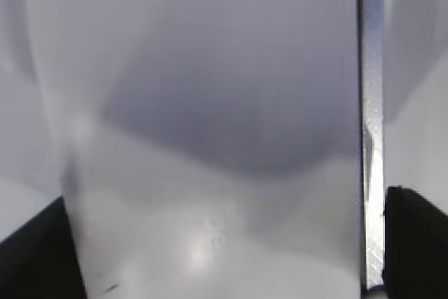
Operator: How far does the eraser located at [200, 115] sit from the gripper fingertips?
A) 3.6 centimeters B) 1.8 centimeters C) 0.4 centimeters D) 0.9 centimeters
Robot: A
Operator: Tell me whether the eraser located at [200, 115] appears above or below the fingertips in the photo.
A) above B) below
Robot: A
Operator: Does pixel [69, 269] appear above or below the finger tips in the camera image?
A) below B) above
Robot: A
